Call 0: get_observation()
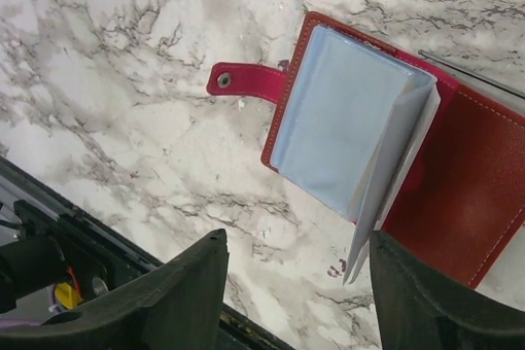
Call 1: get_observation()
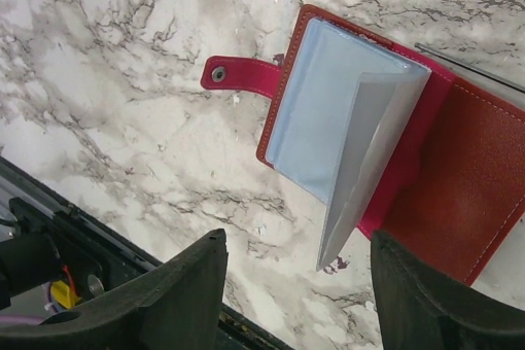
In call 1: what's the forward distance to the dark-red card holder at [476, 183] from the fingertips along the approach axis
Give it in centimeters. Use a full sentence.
For the fingertips to be even with the dark-red card holder at [476, 183], the arm must advance 4.8 centimetres.
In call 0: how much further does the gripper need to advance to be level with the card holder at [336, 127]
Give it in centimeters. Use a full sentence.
Measured along the approach axis, the fingertips are short of the card holder at [336, 127] by 9.5 centimetres.
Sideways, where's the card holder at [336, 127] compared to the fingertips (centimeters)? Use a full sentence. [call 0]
Lining my fingers up with the card holder at [336, 127] takes a sideways move of 2.0 centimetres to the right.
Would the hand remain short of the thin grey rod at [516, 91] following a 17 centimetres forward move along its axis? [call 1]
no
